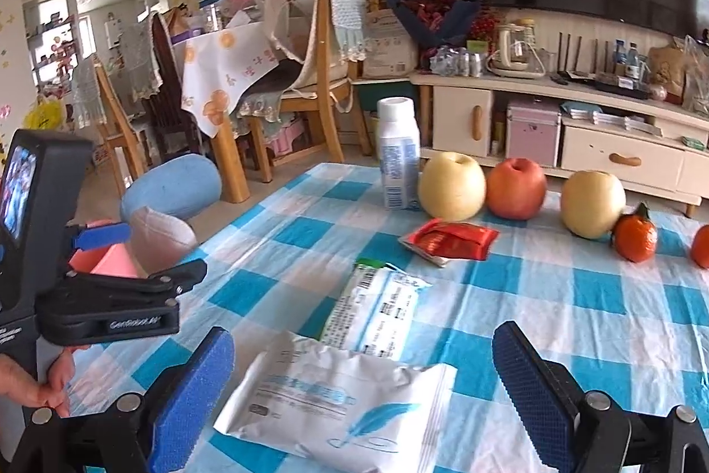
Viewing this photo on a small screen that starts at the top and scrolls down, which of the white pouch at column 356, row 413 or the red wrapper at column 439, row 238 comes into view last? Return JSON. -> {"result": "the white pouch"}
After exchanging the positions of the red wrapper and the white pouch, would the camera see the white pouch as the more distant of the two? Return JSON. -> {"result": "yes"}
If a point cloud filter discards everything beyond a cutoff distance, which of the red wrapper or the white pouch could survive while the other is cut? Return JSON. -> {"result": "the white pouch"}
